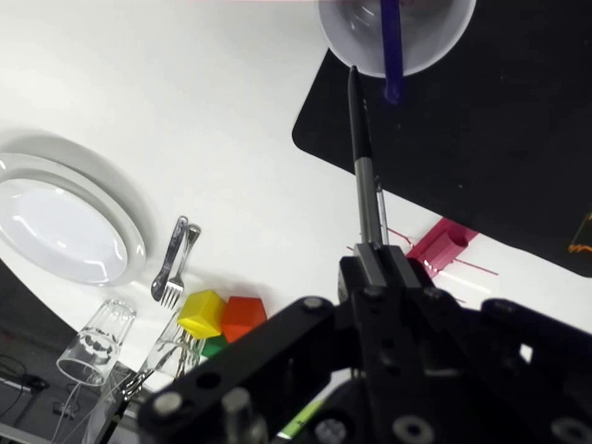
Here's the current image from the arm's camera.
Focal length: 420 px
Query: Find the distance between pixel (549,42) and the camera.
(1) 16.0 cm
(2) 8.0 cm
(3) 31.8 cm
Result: 3
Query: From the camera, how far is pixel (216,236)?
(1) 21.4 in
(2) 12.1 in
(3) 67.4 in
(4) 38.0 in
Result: 1
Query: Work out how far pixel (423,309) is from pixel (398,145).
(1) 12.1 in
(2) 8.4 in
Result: 1
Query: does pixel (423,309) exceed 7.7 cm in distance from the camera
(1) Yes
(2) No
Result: 1
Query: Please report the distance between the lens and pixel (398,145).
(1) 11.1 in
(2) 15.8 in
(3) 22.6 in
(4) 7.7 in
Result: 2
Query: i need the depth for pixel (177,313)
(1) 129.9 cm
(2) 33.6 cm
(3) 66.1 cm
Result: 3
